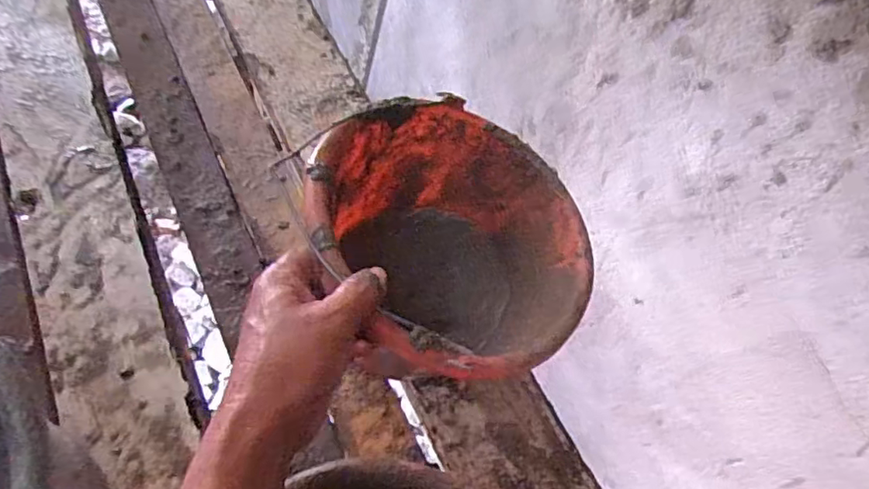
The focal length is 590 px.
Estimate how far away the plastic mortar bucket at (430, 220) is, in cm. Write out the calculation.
Opposite edges: (309, 233), (588, 235)
Physical size ≈ 24.2 cm
Apparent size = √((588 - 309)² + (235 - 233)²) = 279 px
Depth = focal length · physical size / apparent size = 590 · 24.2 / 279 = 51.2 cm
